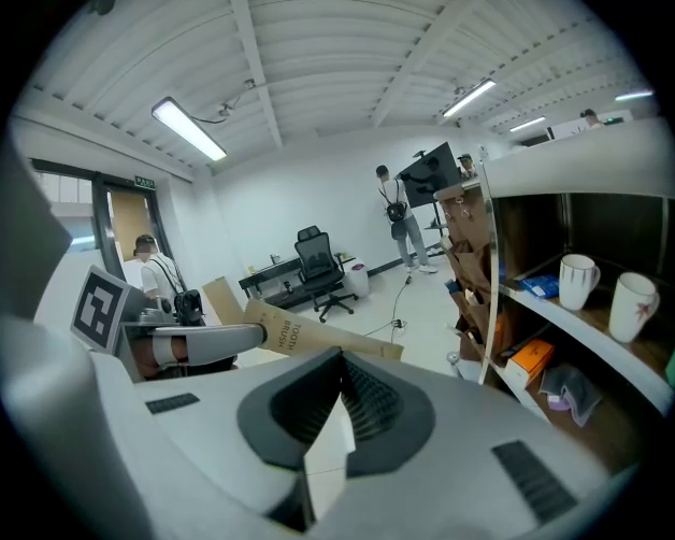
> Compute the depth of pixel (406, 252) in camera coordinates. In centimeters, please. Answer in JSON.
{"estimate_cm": 242.4}
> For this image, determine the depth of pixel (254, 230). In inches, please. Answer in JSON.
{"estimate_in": 96.0}
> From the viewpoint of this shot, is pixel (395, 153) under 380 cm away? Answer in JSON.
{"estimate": true}
